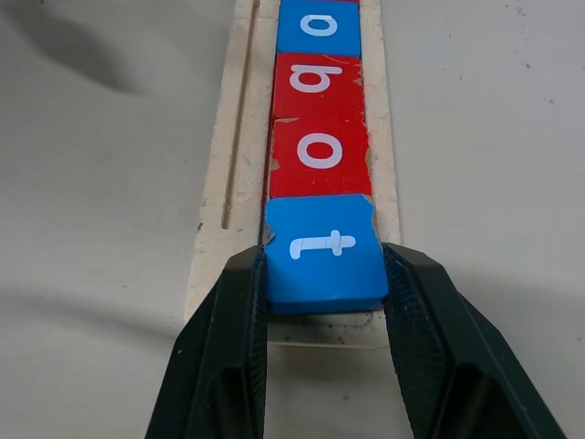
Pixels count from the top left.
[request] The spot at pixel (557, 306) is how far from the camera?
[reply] Looks like 10.6 centimetres.
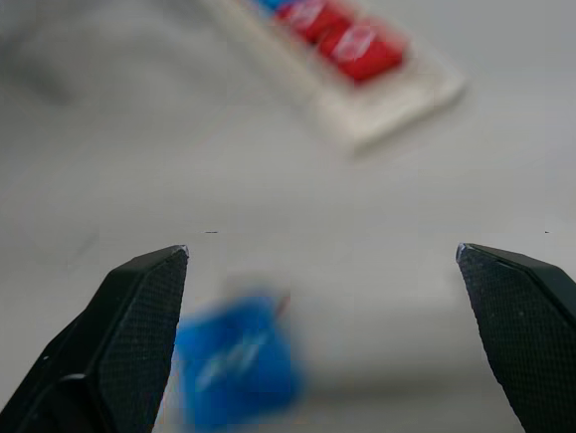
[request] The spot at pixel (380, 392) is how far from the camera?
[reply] Looks like 9.3 centimetres.
